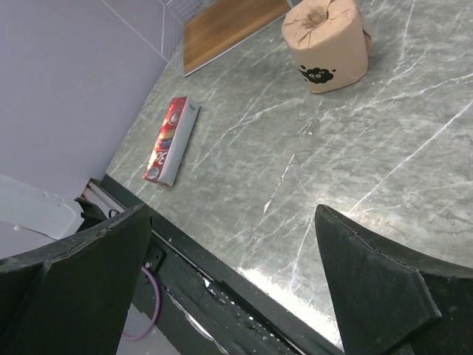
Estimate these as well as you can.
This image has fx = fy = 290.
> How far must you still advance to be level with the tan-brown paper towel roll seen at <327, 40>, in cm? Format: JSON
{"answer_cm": 31.0}
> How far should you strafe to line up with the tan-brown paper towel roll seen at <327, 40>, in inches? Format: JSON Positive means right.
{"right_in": 4.7}
